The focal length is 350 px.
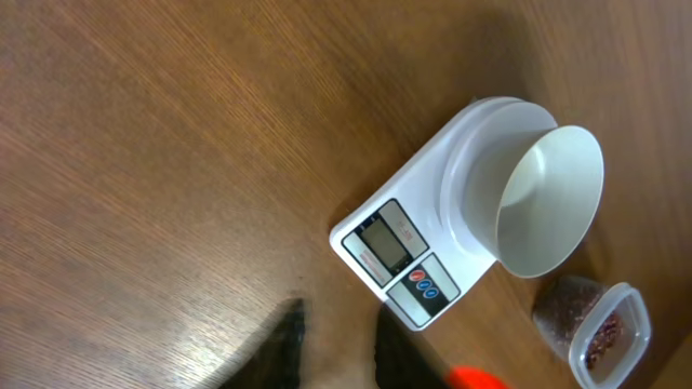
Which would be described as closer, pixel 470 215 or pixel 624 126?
pixel 470 215

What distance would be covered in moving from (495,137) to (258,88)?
17.9 cm

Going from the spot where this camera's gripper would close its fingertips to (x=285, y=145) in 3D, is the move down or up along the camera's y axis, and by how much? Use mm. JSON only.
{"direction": "up", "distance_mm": 69}

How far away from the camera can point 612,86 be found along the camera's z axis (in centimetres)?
40.4

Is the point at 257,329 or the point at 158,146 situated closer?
the point at 158,146

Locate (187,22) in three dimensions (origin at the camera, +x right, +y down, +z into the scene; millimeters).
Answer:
(-92, -100, 202)

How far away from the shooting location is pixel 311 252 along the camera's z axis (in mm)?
281

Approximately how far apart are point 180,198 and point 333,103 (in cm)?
12.3

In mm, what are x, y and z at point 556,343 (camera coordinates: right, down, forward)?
(256, 180, 423)

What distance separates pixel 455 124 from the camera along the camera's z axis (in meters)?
0.285

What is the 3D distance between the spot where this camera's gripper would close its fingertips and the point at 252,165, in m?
0.168

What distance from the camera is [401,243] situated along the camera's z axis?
294 mm

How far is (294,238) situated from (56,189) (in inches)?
5.86

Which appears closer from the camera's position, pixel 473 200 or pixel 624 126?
pixel 473 200

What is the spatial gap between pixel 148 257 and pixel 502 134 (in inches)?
10.54

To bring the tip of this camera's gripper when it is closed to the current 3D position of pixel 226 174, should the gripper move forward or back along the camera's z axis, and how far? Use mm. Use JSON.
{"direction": "forward", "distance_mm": 140}

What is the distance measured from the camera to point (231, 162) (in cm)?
23.5

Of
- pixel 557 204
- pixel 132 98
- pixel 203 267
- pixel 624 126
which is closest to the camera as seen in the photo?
pixel 132 98

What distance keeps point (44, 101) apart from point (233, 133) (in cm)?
9.7

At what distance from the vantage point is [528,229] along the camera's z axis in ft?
1.029

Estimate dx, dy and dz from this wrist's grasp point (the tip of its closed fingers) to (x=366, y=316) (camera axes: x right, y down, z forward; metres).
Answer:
(0.019, 0.078, 0.230)

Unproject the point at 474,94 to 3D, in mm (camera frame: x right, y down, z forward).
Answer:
(114, -90, 311)

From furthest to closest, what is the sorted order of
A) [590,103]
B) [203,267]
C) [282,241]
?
[590,103]
[282,241]
[203,267]

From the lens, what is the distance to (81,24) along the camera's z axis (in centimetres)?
18.2

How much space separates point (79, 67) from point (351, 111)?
166 millimetres

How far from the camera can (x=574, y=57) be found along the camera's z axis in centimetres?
36.0

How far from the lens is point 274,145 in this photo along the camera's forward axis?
244mm
